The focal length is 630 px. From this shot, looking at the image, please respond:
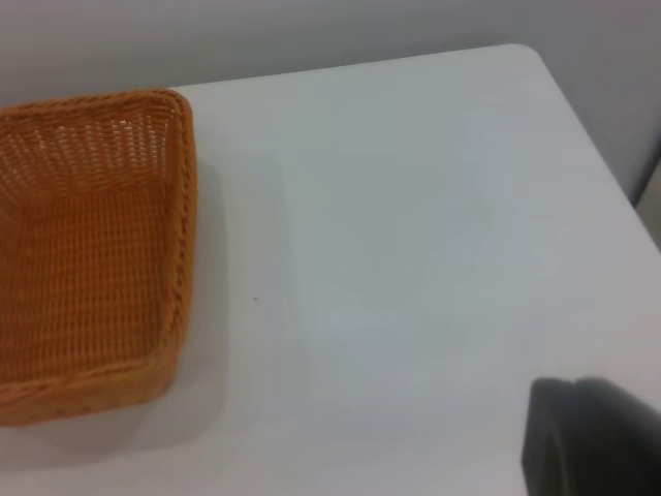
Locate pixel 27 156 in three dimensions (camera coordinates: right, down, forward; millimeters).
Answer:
(-269, -88, 574)

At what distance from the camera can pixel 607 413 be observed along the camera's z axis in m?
0.108

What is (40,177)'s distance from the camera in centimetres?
58.5

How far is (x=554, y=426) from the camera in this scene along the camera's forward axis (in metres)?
0.109

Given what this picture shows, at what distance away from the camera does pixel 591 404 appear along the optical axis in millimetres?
111

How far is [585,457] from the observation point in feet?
0.310

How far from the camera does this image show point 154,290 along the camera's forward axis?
532mm

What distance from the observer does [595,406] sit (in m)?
0.110

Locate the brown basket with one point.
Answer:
[84, 248]

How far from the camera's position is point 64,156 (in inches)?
22.87
